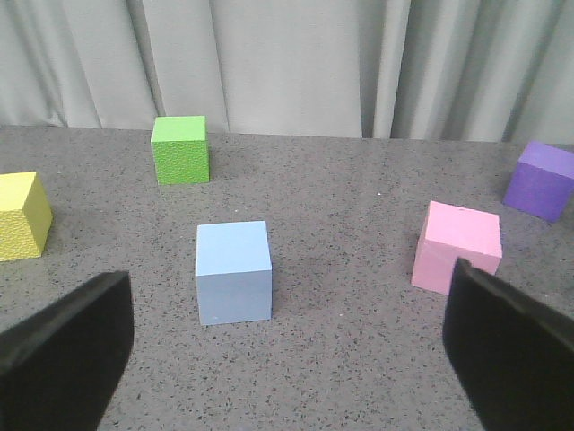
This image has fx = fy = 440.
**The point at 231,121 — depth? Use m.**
Depth: 0.651 m.

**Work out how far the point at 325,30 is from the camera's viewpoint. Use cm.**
56.4 cm or so.

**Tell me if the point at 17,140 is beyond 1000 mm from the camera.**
No.

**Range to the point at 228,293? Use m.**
I'd estimate 0.354 m.

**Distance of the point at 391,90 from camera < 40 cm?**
No.

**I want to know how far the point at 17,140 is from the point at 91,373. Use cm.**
Best guess: 63.8 cm.

